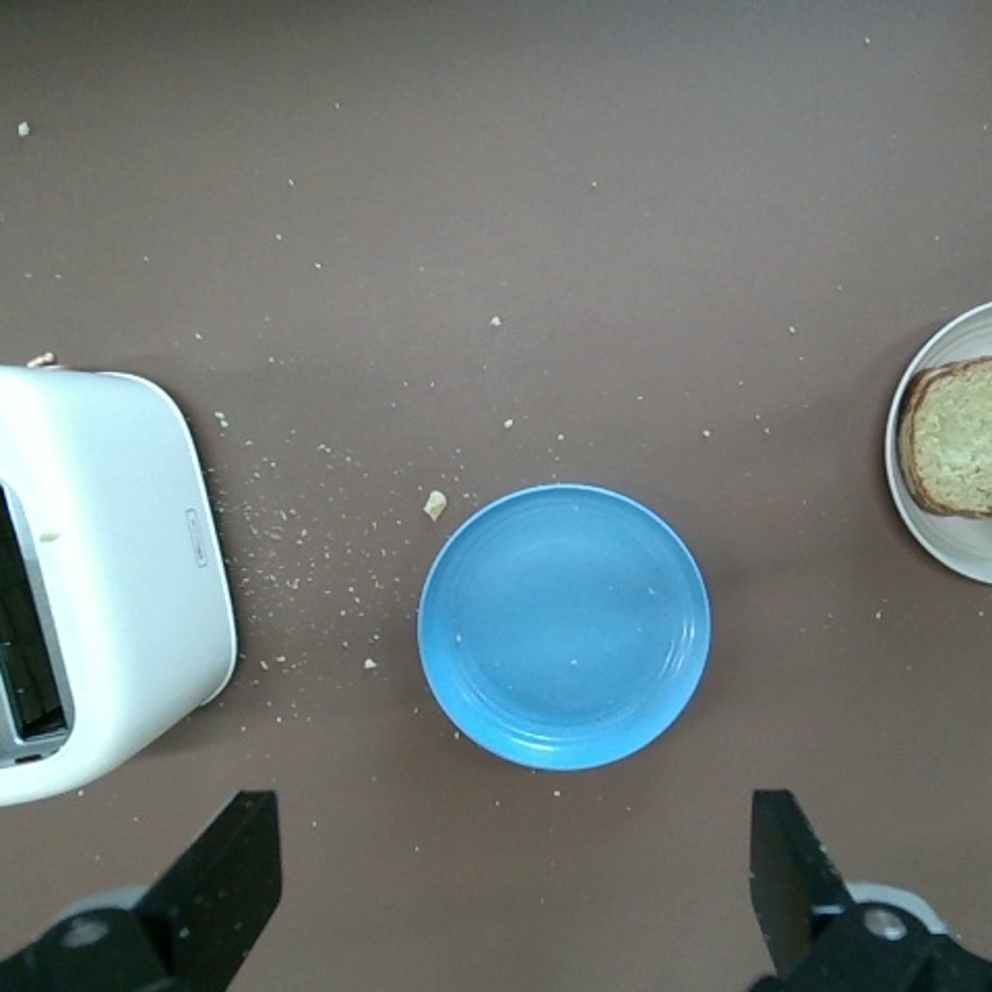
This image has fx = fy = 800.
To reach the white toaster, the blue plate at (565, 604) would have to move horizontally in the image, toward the left.
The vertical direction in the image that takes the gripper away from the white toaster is down.
